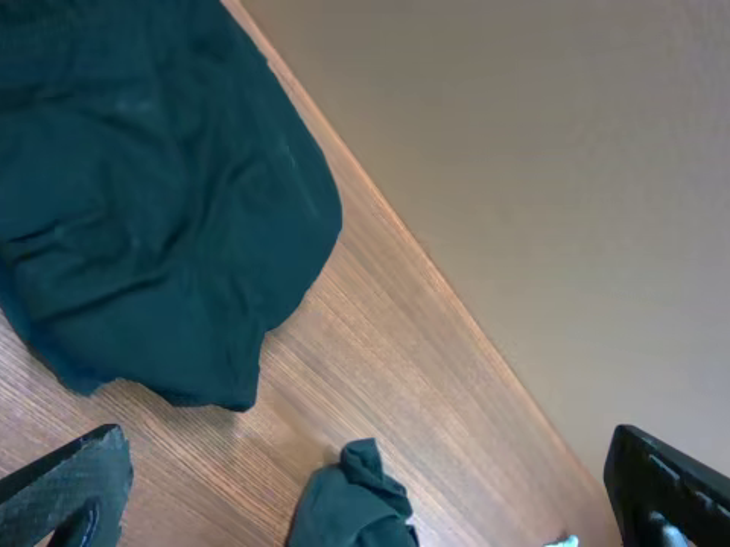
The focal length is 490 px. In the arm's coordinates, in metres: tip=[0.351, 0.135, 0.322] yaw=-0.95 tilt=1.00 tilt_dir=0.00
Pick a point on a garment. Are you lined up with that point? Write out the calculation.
Garment: pixel (105, 154)
Where the gripper would land, going straight down: (39, 426)
Error right in the picture: about -0.011 m (measured parallel to the ground, though from here the point appears right of the landing spot)
Error up in the picture: about 0.159 m
Picture right, in the arm's axes = (cos(yaw), sin(yaw)) = (cos(-0.95), sin(-0.95)) = (0.582, -0.813)
Picture up, in the arm's axes = (-sin(yaw), cos(yaw)) = (0.813, 0.582)
Move = error right * picture right + error up * picture up = -0.011 * (0.582, -0.813) + 0.159 * (0.813, 0.582) = (0.123, 0.101) m
Target = tip + move = (0.351, 0.135) + (0.123, 0.101) = (0.474, 0.236) m
Length of the move = sqrt(0.123^2 + 0.101^2) = 0.159 m
Lined up (within 0.02 m)? 0.159 >= 0.02, so no
